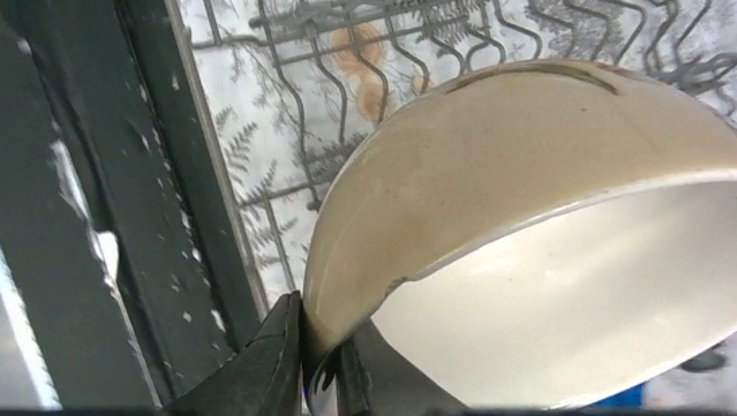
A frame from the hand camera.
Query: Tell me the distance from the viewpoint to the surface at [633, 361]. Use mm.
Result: 178 millimetres
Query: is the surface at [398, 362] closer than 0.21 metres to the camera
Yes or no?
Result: yes
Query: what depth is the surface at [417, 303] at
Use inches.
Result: 7.1 inches
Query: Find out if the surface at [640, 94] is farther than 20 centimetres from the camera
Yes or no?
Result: no
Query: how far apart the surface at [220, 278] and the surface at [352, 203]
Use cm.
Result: 30.2 centimetres
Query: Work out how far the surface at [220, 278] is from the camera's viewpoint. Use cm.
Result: 40.0 centimetres
